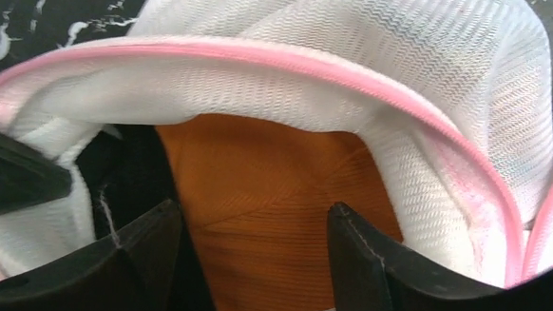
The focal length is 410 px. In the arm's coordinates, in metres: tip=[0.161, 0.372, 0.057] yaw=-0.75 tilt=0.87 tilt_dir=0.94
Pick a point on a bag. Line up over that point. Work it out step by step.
Bag: at (365, 33)
Going straight down, the gripper lands at: (258, 205)
Offset right in the picture ≈ 0.040 m
Offset up in the picture ≈ 0.057 m
Picture right, in the arm's axes = (cos(yaw), sin(yaw)) = (cos(-0.75), sin(-0.75)) = (0.732, -0.682)
Picture up, in the arm's axes = (-sin(yaw), cos(yaw)) = (0.682, 0.732)
Move = offset right × picture right + offset up × picture up = 0.040 × (0.732, -0.682) + 0.057 × (0.682, 0.732) = (0.068, 0.014) m
Goal = tip + move = (0.161, 0.372) + (0.068, 0.014) = (0.229, 0.386) m
Distance to move = √(0.068² + 0.014²) = 0.069 m
Lined up to begin with (within 0.02 m)? 0.069 ≥ 0.02, so no
